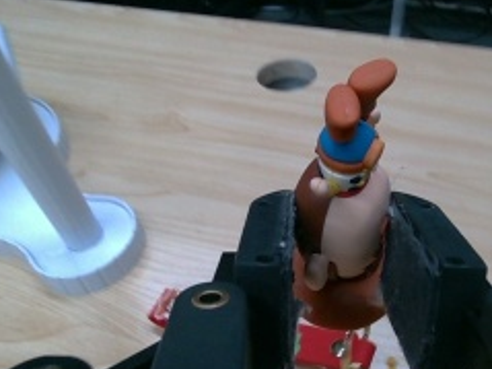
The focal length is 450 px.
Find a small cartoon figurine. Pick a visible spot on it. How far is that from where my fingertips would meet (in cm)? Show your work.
Where the fingertips would meet: pixel (339, 240), depth ~ 11.2 cm
Small cartoon figurine: pixel (342, 188), depth ~ 9.1 cm
Forward = object depth - fingertip depth = 9.1 - 11.2 = -2.1 cm
Right of the fingertips ~ -0.1 cm
Down from the fingertips ~ -1.2 cm
Total distance = sqrt(forward**2 + right**2 + down**2) = sqrt((-2.1)**2 + (-0.1)**2 + (-1.2)**2) = 2.4 cm
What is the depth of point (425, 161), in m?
0.29
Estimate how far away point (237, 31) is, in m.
0.43
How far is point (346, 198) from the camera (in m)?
0.09
